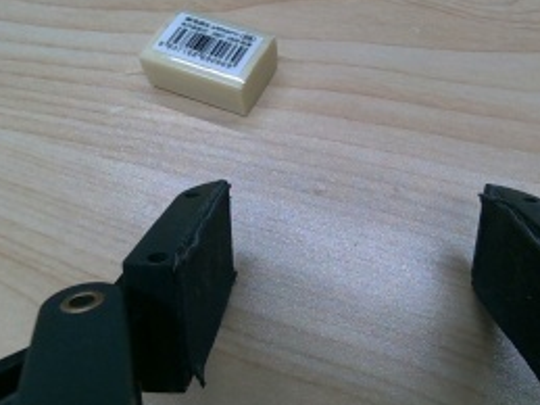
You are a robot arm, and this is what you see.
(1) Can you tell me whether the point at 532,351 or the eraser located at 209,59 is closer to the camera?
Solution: The point at 532,351.
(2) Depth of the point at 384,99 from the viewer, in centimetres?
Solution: 13.1 centimetres.
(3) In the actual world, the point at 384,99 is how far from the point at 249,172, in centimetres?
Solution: 4.6 centimetres.
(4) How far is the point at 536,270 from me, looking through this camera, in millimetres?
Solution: 68 millimetres.
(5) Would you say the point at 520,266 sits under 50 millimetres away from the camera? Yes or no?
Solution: No.
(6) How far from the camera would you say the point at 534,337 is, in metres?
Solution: 0.069 metres.
